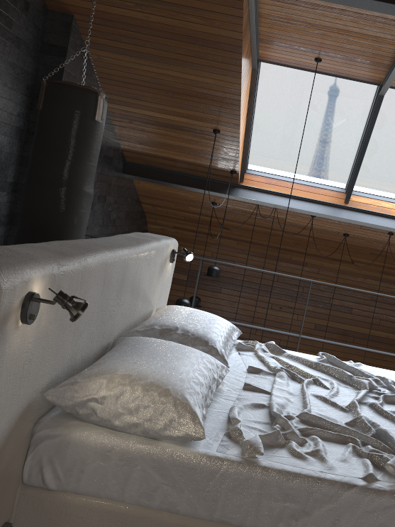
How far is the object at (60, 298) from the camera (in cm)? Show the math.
Edges: (21, 308), (88, 303)
Actual span: about 17.4 cm
Span in the image = sqrt((88 - 21)^2 + (308 - 303)^2) = 67 px
Focal length: about 630 px
Distance from the camera = focal length * actual span / span in the image = 630 * 17.4 / 67 = 163.6 cm
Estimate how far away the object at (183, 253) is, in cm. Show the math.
Edges: (170, 255), (193, 254)
Actual span: about 14.4 cm
Span in the image = sqrt((193 - 170)^2 + (255 - 254)^2) = 23 px
Distance from the camera = focal length * actual span / span in the image = 630 * 14.4 / 23 = 394.4 cm
